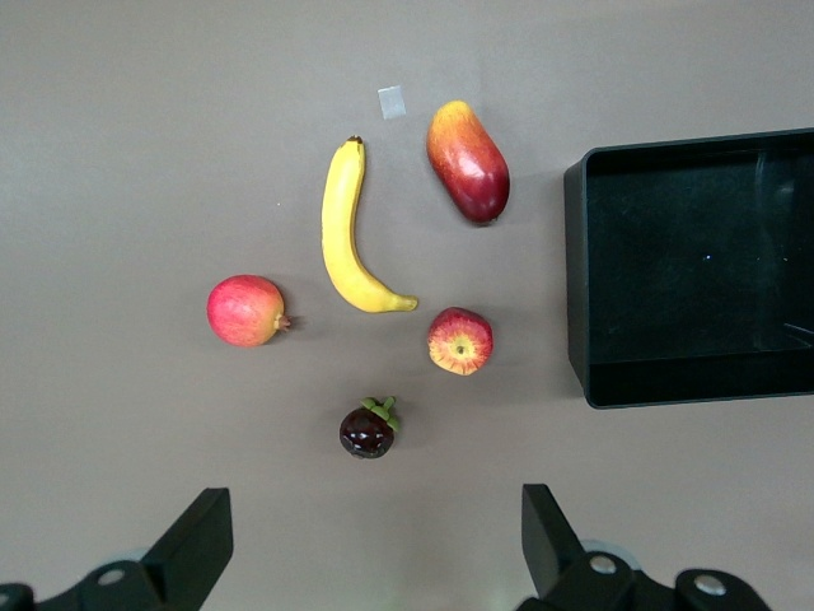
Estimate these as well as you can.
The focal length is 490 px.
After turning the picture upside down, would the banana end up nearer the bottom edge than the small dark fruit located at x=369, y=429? Yes
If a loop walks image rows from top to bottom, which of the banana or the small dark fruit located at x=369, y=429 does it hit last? The small dark fruit
